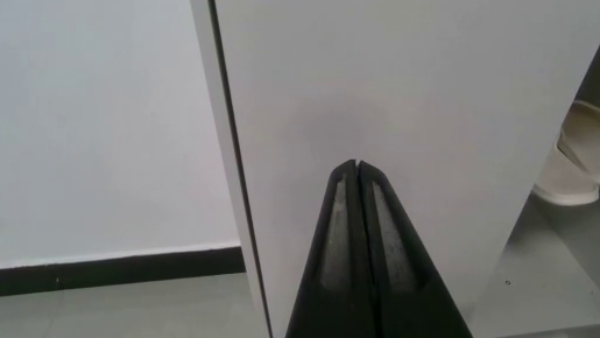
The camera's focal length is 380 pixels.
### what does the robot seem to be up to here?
maybe fetching or putting away footwear

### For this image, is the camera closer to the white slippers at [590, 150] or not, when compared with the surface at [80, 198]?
Yep.

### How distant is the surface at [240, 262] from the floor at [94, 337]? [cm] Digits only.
29.8

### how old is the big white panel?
can't tell its age from a photo

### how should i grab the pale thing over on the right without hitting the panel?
go around the panel's edge, grip gently

